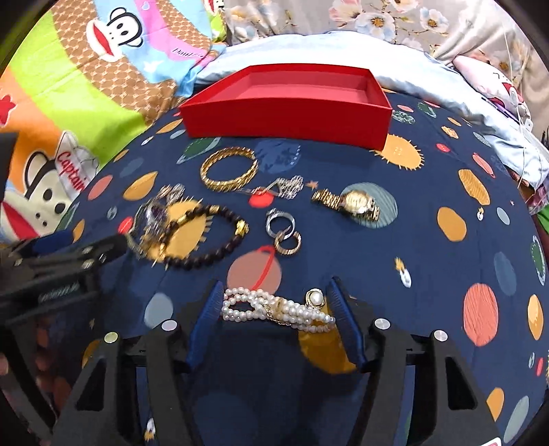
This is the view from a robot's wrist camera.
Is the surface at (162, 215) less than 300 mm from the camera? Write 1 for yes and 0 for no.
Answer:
1
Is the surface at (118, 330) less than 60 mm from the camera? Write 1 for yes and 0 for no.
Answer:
0
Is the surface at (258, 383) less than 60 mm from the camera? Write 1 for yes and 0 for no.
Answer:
0
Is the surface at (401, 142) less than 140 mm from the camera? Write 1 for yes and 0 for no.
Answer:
0
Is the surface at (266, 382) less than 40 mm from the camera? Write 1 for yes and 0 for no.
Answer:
0
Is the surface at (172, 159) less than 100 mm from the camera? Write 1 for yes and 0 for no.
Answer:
0
